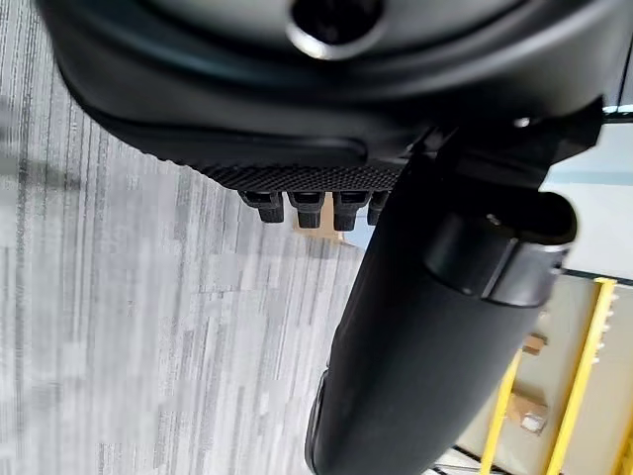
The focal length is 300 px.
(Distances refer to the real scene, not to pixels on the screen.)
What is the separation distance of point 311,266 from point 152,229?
0.573m

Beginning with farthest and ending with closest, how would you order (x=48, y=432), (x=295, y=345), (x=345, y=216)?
(x=295, y=345) → (x=48, y=432) → (x=345, y=216)

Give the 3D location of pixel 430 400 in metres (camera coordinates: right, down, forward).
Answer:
(0.022, 0.033, 0.068)

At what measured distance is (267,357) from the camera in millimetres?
1044

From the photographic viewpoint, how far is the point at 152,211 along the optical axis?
653mm

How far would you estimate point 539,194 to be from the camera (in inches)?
2.37

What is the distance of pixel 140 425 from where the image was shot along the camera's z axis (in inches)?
29.20

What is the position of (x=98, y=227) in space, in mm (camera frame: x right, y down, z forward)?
(-457, -47, 588)

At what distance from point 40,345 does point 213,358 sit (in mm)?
393

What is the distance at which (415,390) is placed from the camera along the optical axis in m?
0.068

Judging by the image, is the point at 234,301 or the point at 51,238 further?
the point at 234,301

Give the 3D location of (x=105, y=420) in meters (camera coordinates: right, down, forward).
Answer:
(-0.509, 0.378, 0.674)

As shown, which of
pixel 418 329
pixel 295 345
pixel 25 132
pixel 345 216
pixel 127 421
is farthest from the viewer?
pixel 295 345

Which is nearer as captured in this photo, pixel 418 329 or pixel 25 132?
pixel 418 329

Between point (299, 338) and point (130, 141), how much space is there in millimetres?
1162

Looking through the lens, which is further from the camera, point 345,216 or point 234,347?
point 234,347

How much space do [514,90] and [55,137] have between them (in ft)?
2.303

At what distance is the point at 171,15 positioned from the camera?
4.0cm

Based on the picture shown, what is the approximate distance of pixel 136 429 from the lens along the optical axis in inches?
29.03

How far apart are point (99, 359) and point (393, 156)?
80.5 cm

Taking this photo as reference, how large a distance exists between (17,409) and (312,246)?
32.18 inches

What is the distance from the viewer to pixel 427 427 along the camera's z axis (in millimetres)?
72

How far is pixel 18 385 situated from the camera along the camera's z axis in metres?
0.539
